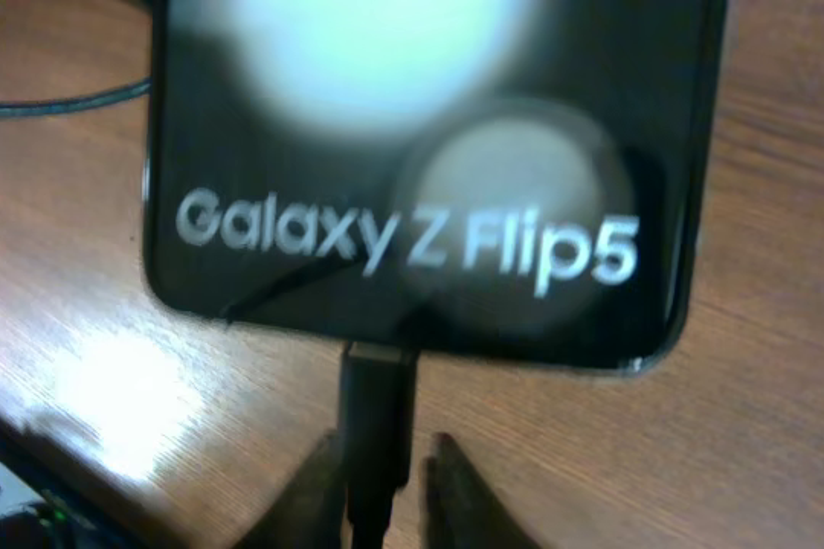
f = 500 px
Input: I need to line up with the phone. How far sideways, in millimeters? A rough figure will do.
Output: 4 millimetres to the right
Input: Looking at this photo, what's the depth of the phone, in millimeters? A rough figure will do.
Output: 58 millimetres
